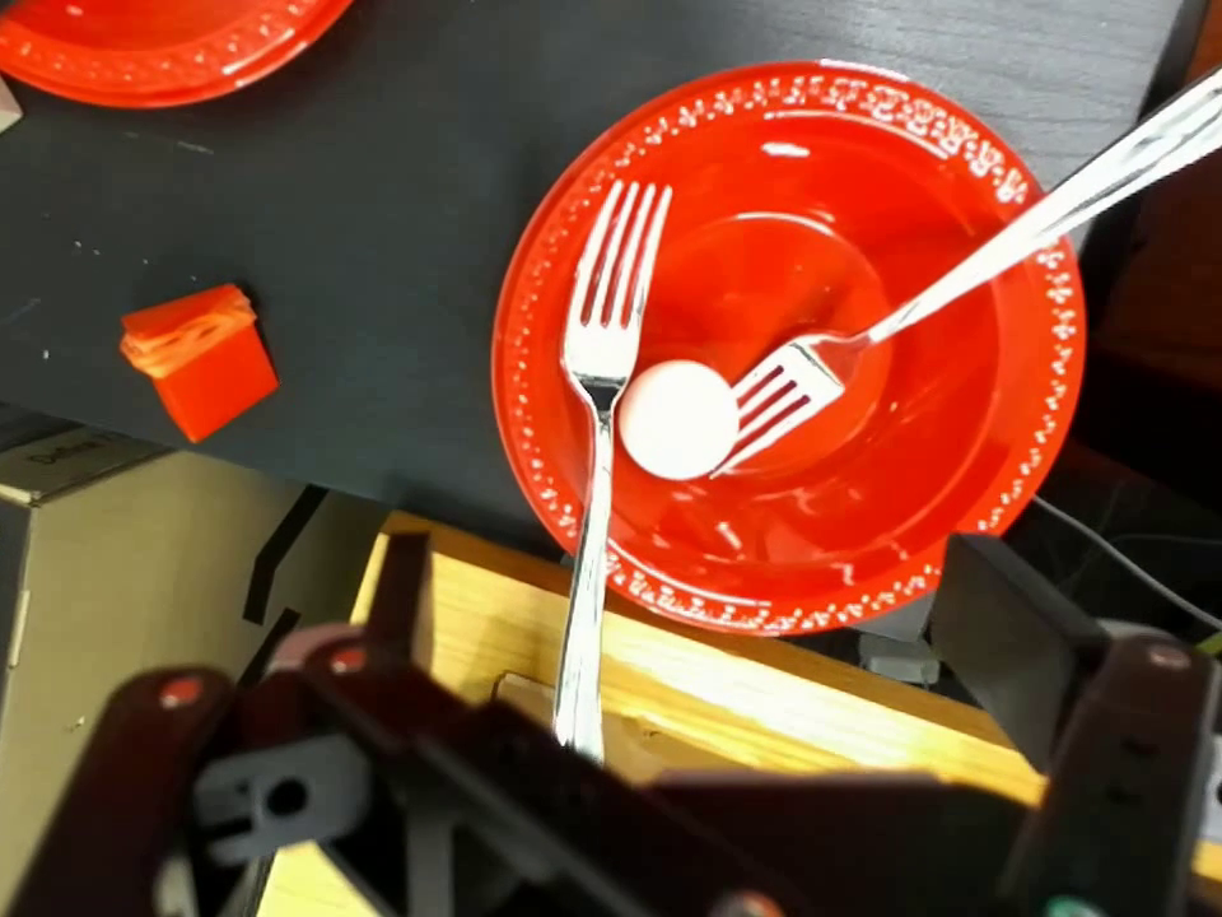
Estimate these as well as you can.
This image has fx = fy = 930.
width (the small red block seen at 213,375) (centimeters) = 4.4
farther target (the bowl seen at 1067,306, the small red block seen at 213,375) = small red block
depth at the white ball seen at 679,420 (centimeters) = 31.3
